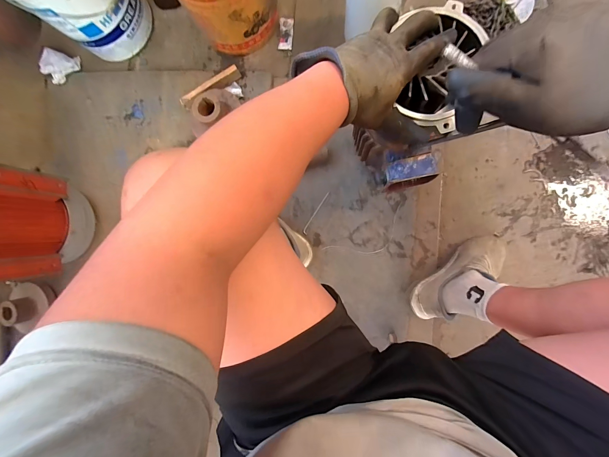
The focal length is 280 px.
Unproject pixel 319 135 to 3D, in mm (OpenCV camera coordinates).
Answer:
(15, -95, 287)

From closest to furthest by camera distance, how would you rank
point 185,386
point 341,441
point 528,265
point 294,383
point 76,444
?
point 76,444 < point 185,386 < point 341,441 < point 294,383 < point 528,265

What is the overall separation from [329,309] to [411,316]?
493 mm

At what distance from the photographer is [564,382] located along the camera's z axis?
34.7cm

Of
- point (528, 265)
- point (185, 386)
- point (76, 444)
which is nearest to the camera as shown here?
point (76, 444)

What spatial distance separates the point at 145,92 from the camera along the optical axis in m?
0.881

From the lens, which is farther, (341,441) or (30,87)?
(30,87)

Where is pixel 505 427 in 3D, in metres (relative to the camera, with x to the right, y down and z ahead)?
(0.241, 0.239, 0.337)

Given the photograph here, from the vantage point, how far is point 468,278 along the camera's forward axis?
0.640 metres

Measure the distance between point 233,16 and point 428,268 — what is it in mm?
841

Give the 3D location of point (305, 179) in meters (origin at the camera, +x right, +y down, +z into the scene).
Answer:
(0.002, -0.142, 0.820)

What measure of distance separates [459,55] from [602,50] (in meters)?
0.085

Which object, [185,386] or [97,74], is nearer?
[185,386]

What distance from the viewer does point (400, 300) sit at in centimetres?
78.6

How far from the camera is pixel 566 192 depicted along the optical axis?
2.535ft

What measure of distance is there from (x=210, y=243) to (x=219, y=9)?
764 mm

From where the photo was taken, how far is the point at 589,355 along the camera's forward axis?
1.235 ft

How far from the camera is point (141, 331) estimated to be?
0.440 feet

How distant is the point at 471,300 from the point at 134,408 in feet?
2.158

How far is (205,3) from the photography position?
0.665 metres

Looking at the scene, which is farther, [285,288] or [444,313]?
[444,313]

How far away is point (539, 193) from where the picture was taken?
0.784 meters

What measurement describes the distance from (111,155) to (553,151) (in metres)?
1.304
